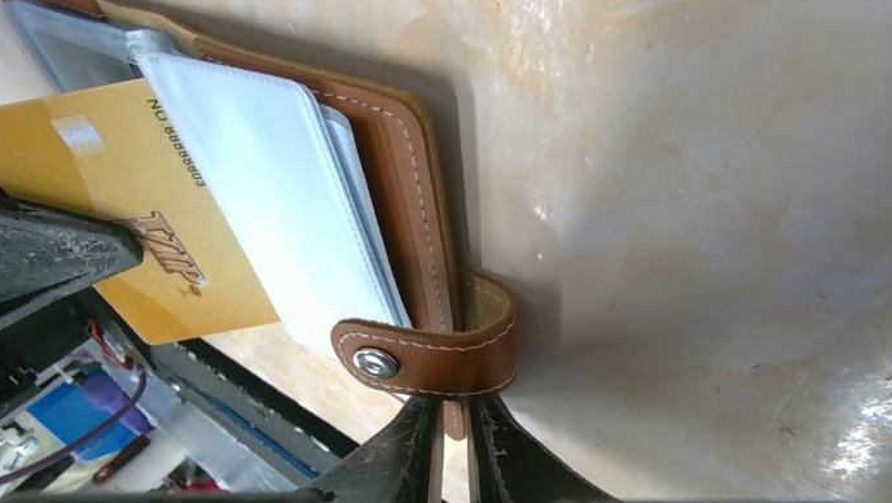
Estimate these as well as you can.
If the gripper pulled the tan-yellow credit card seen at <80, 151> sideways toward itself, which way would the tan-yellow credit card seen at <80, 151> slide, right or left, from the camera's view?
right
Should the gripper head left in the camera's view if it wants to get sideways closer to the tan-yellow credit card seen at <80, 151>?
yes
